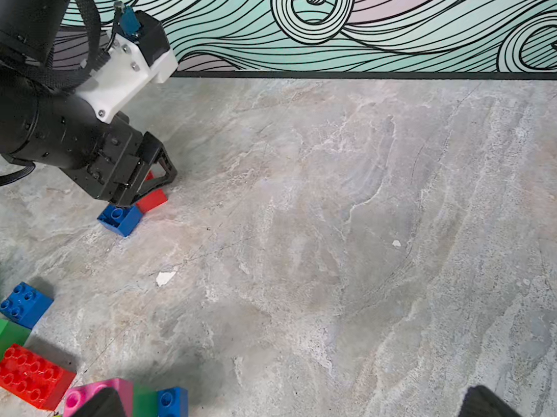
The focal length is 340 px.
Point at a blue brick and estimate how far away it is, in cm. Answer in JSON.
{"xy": [25, 306], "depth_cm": 34.2}
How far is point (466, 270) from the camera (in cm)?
35.0
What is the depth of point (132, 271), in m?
0.372
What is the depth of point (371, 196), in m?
0.406
